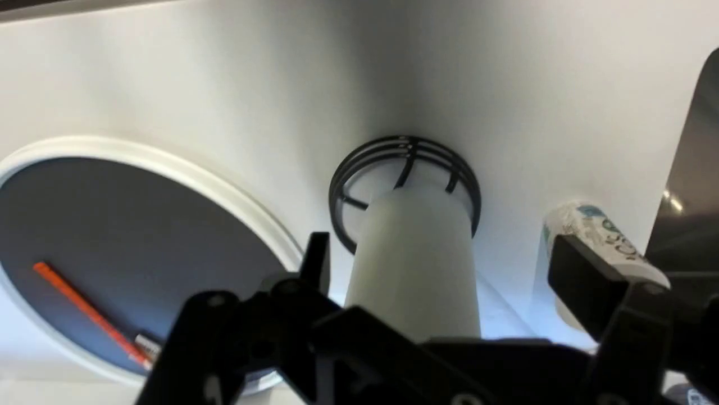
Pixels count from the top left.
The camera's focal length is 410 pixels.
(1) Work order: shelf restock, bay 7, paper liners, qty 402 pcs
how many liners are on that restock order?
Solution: The order is for 402 pcs of paper liners.
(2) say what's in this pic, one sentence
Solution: A black gripper is over a white surface with a white cylinder by a black ring-shaped rack, a dark round piece with a white rim and a smaller printed cylinder.
(3) the depth at pixel (x=325, y=217)?
Solution: ~47.1 centimeters
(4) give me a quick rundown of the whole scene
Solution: The view is over a pale surface, with black gripper parts across the bottom. A white cylinder with a black ring-shaped rack is in the middle, and a dark round item with a white rim is on the left with a thin orange object on it. On the right there's a smaller cylinder with printing on it and a dark shiny surface at the edge.
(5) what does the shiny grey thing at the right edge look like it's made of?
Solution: Metal, by the look of it
(6) Estimate the true distance between pixel (x=617, y=155) and the roll seen at (x=419, y=264).
Solution: ~23.7 centimeters
(7) Could you estimate how far pixel (x=103, y=88) is from the camera?
Solution: ~41.2 centimeters
(8) Which is closer: the roll seen at (x=419, y=264), pixel (x=670, y=261)?
Solution: the roll seen at (x=419, y=264)
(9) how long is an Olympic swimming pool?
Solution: 50 metres
